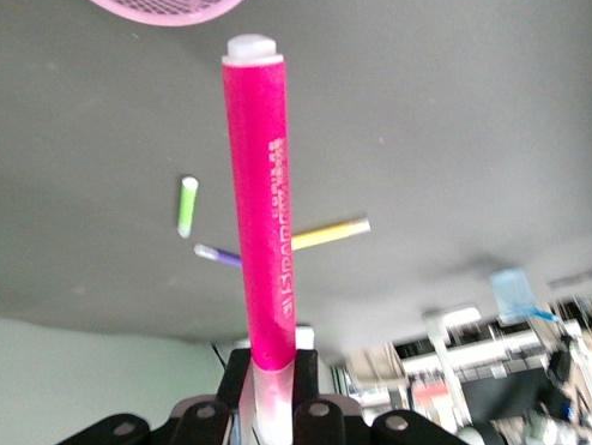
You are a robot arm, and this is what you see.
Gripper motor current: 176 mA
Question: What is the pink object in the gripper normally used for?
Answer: It is a marker, used for drawing or colouring.

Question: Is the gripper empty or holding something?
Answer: Holding something

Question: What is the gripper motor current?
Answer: The gripper motor current is 176 mA.

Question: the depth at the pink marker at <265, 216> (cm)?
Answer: 12.0 cm.

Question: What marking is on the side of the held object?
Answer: It has pale lettering printed along its side.

